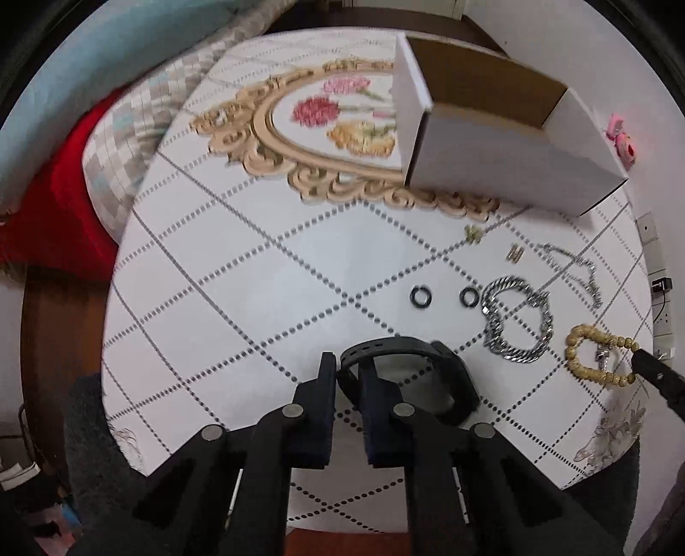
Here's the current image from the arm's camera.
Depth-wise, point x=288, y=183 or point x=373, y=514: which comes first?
Point x=373, y=514, by the look of it.
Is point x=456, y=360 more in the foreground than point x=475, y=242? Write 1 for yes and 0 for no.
1
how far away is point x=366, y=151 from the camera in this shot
17.7 cm, roughly.
